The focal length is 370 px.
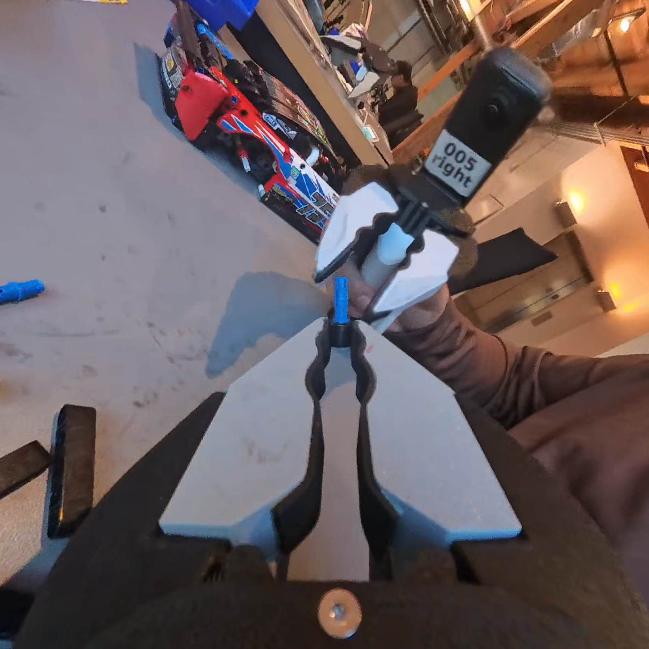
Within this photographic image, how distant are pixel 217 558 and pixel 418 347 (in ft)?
1.182

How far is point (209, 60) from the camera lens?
0.307 m

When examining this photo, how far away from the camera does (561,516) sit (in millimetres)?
61

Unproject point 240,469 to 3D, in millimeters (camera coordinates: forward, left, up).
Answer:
(73, 17, -30)

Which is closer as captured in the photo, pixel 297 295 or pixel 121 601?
pixel 121 601

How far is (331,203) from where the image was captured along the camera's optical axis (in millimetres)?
396

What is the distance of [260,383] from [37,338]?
0.085 meters

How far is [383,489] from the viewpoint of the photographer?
6.7 cm

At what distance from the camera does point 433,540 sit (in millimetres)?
59

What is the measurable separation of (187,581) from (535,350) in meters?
0.493

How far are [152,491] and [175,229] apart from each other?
0.186 meters

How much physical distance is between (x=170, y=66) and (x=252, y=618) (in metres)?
0.371

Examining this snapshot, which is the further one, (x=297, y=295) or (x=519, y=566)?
(x=297, y=295)

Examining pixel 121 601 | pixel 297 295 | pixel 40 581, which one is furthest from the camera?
pixel 297 295

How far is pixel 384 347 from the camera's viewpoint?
112mm

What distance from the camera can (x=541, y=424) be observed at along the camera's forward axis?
34.6cm

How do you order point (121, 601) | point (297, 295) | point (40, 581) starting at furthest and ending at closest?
point (297, 295), point (40, 581), point (121, 601)

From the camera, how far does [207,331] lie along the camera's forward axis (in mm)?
196

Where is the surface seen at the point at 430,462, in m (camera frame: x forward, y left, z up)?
(0.073, -0.022, -0.030)

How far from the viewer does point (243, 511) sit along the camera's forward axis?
0.211ft

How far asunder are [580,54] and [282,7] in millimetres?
6127

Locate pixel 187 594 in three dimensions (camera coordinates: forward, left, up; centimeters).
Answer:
(4.9, 1.9, -3.9)
